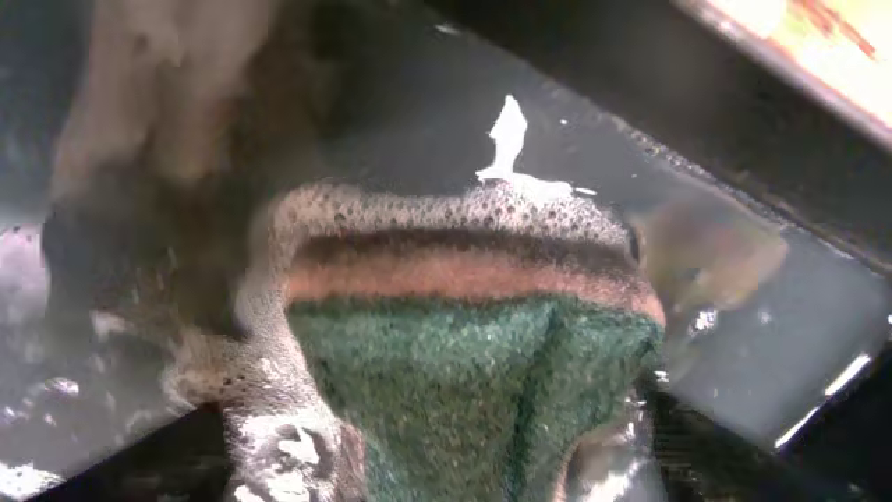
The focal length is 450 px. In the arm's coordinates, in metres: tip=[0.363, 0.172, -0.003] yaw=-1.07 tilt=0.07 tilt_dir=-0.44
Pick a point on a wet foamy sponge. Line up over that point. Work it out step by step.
Wet foamy sponge: at (467, 364)
Going straight down, the gripper lands at: (443, 413)
Gap right in the image ≈ 0.002 m
Gap up in the image ≈ 0.025 m
Image right, in the arm's axes = (cos(yaw), sin(yaw)) = (cos(-1.07), sin(-1.07)) = (0.480, -0.877)
Image up, in the arm's axes = (-sin(yaw), cos(yaw)) = (0.877, 0.480)
Move = gap right × image right + gap up × image up = 0.002 × (0.480, -0.877) + 0.025 × (0.877, 0.480) = (0.023, 0.010) m
Target = tip + move = (0.363, 0.172) + (0.023, 0.010) = (0.386, 0.182) m
Length of the move = √(0.023² + 0.010²) = 0.025 m
Lined up before the move (within 0.02 m)? 0.025 ≥ 0.02, so no
